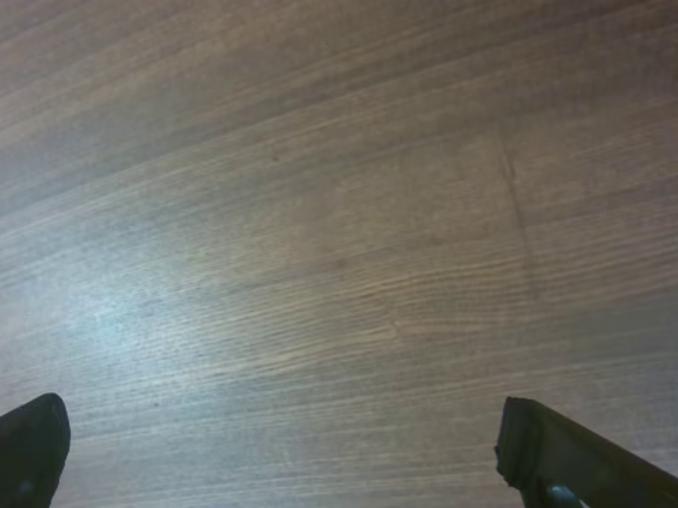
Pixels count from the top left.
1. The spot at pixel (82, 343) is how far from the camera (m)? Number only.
0.290
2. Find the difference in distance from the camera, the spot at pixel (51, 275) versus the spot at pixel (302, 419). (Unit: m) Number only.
0.039
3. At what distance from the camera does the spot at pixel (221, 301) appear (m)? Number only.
0.275
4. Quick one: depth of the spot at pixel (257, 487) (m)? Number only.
0.261
